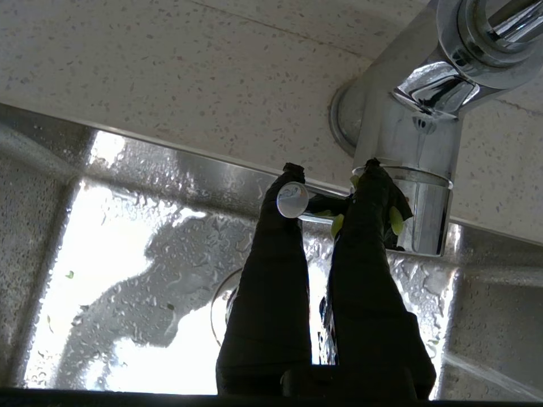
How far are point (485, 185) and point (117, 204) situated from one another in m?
0.333

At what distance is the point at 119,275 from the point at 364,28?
0.326m

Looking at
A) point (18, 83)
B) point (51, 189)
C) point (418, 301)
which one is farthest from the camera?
point (418, 301)

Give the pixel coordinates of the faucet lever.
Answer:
(291, 199)

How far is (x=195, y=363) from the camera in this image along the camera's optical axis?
39.3 centimetres

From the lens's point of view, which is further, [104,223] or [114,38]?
[104,223]

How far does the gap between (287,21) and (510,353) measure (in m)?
0.381

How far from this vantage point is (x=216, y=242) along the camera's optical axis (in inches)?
15.65

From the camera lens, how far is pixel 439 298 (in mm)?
425

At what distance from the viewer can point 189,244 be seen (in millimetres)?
393

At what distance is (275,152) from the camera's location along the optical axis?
0.684 ft

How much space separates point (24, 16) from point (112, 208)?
21.8 cm

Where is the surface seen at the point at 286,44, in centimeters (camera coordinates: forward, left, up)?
(20.7, -0.8, 8.9)

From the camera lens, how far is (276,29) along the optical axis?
0.206m

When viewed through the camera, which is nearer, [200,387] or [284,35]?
[284,35]

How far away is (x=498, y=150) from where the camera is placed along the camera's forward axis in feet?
0.732

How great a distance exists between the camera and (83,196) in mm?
376

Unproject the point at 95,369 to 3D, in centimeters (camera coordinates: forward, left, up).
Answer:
(37.9, 18.4, -17.4)
